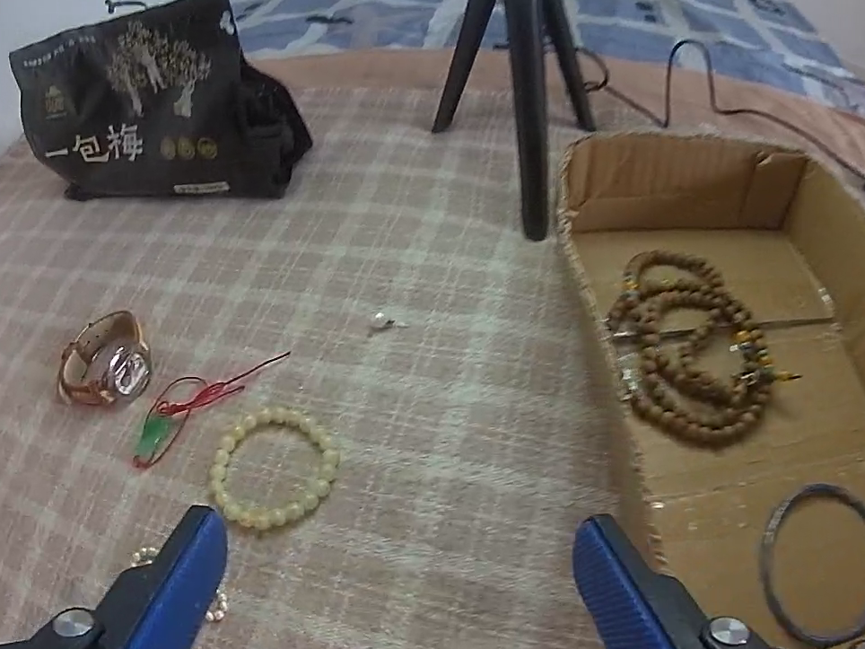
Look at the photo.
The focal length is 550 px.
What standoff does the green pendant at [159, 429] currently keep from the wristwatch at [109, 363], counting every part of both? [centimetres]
2.0 cm.

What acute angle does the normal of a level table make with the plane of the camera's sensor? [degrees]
51°.

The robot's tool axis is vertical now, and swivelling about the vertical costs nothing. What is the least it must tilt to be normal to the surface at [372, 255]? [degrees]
0°.

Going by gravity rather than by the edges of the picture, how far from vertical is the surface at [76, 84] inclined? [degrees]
10°.

